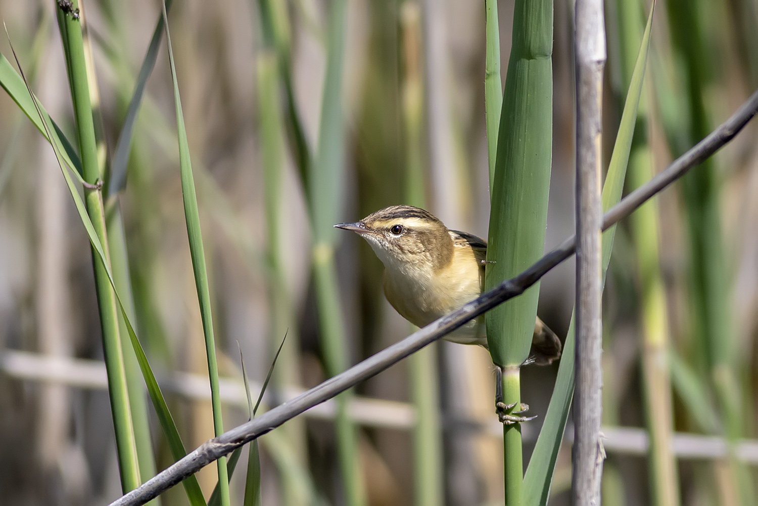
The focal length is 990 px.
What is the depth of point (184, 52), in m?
0.34
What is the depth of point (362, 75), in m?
0.37
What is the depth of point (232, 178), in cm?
37.9
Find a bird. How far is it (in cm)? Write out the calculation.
Pixel: (437, 273)
Opposite edges: (366, 216), (550, 363)
Size in the image = sqrt((550 - 366)**2 + (363 - 216)**2) = 236 px
Physical size ~ 6.5 cm
Depth = focal length * physical size / size in the image = 990 * 6.5 / 236 = 27.3 cm
